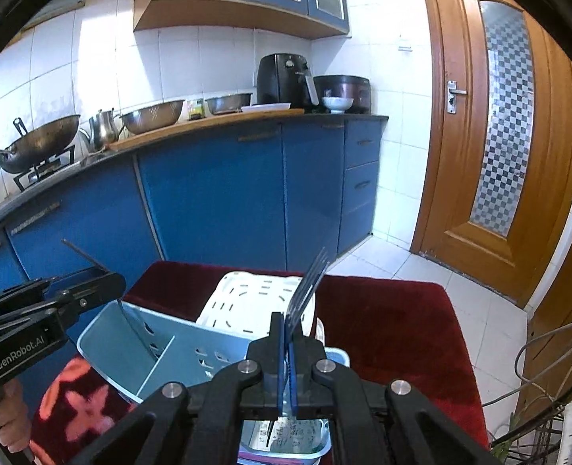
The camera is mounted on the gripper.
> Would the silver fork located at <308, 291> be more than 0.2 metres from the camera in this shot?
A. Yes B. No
B
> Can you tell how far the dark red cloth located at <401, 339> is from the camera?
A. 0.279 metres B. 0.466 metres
A
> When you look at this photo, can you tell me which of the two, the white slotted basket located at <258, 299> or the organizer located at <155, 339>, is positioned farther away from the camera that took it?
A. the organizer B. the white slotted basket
B
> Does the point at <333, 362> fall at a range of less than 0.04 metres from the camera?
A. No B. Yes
A
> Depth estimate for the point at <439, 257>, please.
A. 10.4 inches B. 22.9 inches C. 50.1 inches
C
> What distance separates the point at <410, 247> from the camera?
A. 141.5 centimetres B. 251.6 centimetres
A
